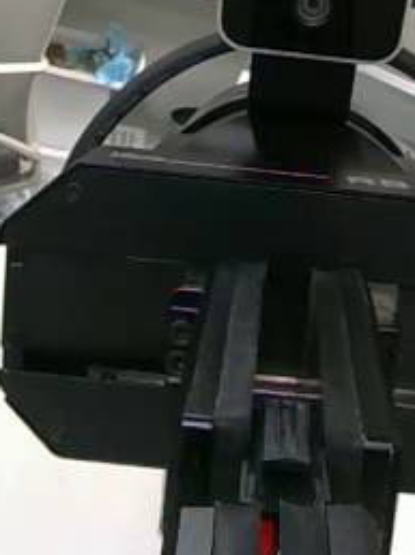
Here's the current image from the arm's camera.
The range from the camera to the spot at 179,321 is 17.8cm.
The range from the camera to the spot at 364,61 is 19.3cm.
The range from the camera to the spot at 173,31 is 282.5cm.
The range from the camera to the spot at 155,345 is 18.1cm.
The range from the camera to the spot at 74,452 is 18.8cm.
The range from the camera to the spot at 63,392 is 18.2cm.
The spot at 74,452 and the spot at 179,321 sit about 3.6cm from each other.
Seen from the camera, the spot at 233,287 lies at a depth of 15.7cm.
